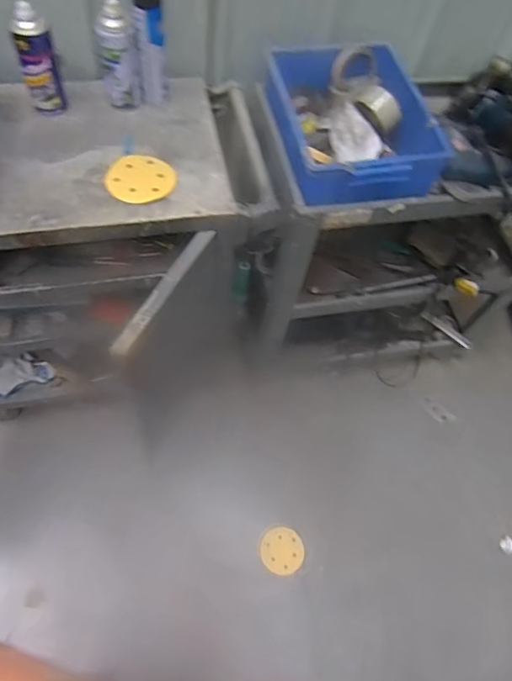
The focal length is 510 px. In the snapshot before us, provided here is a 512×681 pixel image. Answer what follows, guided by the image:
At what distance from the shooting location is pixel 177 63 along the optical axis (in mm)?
1072

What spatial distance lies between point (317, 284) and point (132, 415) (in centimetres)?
65.8

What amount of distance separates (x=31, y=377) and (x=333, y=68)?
42.41 inches

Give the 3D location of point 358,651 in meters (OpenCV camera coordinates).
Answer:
(0.273, 0.832, 1.356)

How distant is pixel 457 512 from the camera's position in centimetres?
154.6

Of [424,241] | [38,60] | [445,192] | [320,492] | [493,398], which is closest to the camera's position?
[38,60]

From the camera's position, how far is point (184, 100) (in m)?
1.041

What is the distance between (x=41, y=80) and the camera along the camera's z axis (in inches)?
35.69

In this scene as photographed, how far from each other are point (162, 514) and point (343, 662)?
625 millimetres

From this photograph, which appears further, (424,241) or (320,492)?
(320,492)

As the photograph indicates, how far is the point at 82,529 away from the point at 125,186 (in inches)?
39.36

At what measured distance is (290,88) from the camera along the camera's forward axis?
104.3 cm

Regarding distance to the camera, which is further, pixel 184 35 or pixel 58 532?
pixel 58 532

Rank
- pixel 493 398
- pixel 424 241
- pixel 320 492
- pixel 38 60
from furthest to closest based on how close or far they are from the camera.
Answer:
pixel 493 398 → pixel 320 492 → pixel 424 241 → pixel 38 60

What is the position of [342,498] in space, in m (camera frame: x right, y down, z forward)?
(0.262, 0.482, 1.545)

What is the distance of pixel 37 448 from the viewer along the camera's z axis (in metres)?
1.438

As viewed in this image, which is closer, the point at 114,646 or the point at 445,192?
the point at 445,192

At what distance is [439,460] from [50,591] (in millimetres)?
1194

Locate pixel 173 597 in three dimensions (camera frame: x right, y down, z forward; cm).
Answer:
(-22.9, 71.9, 142.0)

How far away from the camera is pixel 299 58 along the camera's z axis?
1.019 m

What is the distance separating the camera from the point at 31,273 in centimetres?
105.4

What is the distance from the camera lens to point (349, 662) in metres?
1.346

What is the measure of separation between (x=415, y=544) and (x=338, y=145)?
3.747ft
